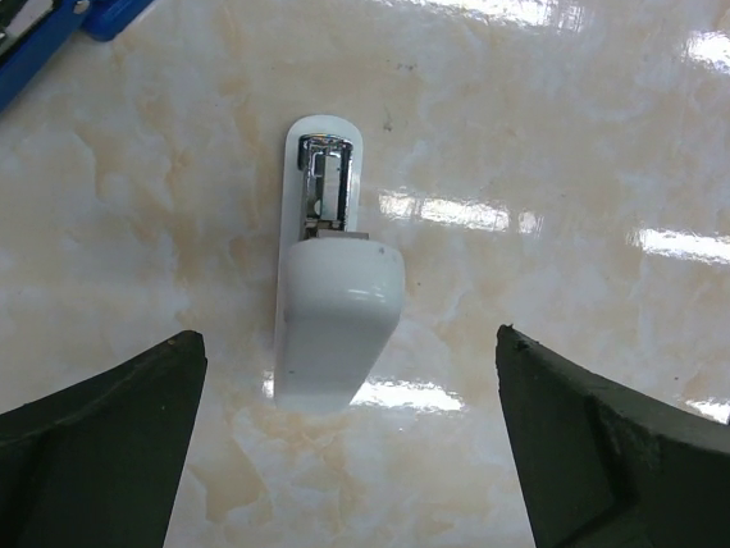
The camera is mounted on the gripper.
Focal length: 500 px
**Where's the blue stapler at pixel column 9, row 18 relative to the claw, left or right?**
Left.

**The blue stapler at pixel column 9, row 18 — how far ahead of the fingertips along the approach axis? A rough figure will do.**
0.08 metres.

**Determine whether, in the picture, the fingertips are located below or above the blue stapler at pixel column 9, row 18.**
Below.

